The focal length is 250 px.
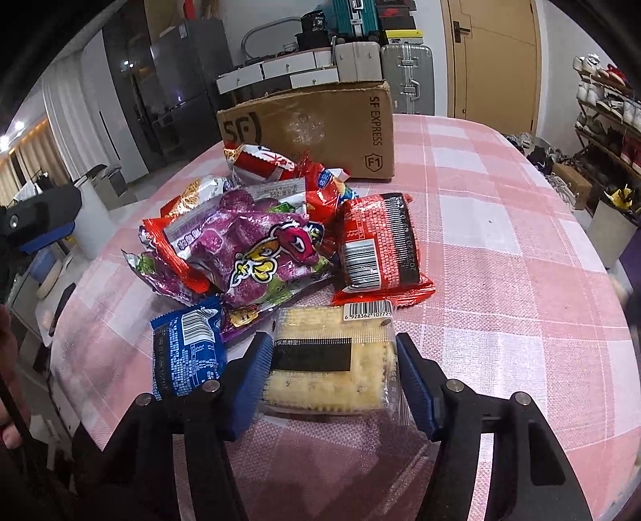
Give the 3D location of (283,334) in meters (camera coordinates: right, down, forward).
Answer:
(-0.025, 0.029, 0.120)

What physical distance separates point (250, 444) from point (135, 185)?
3.419 m

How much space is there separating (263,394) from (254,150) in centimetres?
16.0

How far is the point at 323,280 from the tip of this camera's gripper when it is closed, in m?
0.050

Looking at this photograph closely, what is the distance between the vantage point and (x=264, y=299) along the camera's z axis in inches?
5.52

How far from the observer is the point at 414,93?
1276mm

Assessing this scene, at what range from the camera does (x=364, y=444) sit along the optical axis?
9.7 cm

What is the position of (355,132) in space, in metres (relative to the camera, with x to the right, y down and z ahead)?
(0.022, -0.138, 0.205)

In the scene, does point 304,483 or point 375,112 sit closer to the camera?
point 304,483

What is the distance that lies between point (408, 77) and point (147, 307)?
6.044 feet

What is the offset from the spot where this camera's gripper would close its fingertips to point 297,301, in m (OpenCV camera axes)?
(-0.024, -0.020, 0.029)

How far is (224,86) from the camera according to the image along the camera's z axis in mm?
1435

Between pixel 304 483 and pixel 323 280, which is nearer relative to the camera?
pixel 304 483

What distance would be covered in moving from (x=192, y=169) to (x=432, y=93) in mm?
1674

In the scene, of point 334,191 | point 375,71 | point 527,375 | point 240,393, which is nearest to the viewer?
point 240,393

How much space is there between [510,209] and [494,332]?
0.487 feet

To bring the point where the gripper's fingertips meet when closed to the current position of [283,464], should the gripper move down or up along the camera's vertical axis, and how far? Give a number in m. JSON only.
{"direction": "down", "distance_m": 0.055}

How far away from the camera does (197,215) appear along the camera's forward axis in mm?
130

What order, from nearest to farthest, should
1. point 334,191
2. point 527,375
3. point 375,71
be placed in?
point 527,375, point 334,191, point 375,71

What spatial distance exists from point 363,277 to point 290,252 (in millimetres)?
43

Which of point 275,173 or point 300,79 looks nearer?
point 275,173

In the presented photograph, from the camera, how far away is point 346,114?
19.2 centimetres

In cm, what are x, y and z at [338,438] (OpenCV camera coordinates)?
(0.3, 7.8, 10.0)

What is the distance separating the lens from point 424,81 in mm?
1195

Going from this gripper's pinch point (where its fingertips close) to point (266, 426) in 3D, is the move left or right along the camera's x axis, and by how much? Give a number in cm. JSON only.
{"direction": "left", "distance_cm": 3.5}

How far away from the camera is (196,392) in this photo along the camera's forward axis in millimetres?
68

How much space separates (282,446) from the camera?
0.328ft
